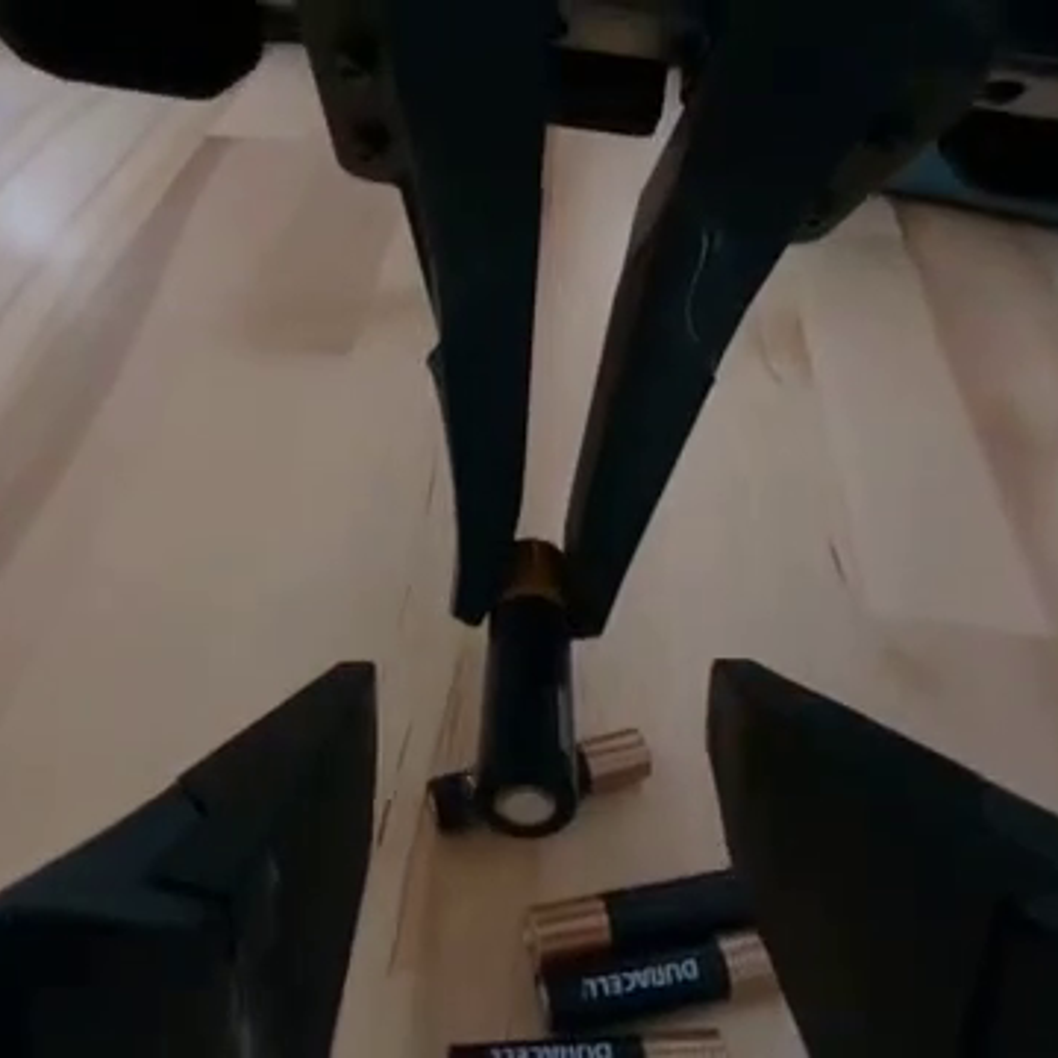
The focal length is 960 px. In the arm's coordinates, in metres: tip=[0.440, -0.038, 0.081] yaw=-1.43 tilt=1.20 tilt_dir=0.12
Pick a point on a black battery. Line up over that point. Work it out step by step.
Black battery: at (521, 692)
Going straight down, the gripper lands at: (539, 703)
Gap right in the image ≈ -0.003 m
Gap up in the image ≈ -0.002 m
Image right, in the arm's axes = (cos(yaw), sin(yaw)) = (cos(-1.43), sin(-1.43)) = (0.140, -0.990)
Image up, in the arm's axes = (-sin(yaw), cos(yaw)) = (0.990, 0.140)
Move = gap right · image right + gap up · image up = -0.003 · (0.140, -0.990) + (-0.002) · (0.990, 0.140) = (-0.002, 0.003) m
Goal = tip + move = (0.440, -0.038) + (-0.002, 0.003) = (0.438, -0.035) m
Length of the move = √((-0.002)² + 0.003²) = 0.004 m
Lined up to begin with (within 0.02 m)? 0.004 < 0.02, so yes
